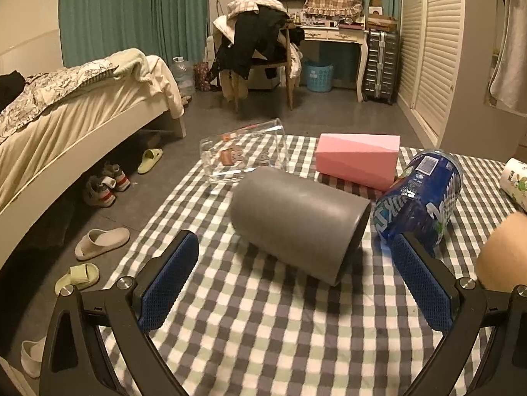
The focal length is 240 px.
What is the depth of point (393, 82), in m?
2.081
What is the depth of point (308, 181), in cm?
18.6
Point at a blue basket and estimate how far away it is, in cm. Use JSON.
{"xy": [319, 76], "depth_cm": 239.0}
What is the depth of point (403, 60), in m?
2.079
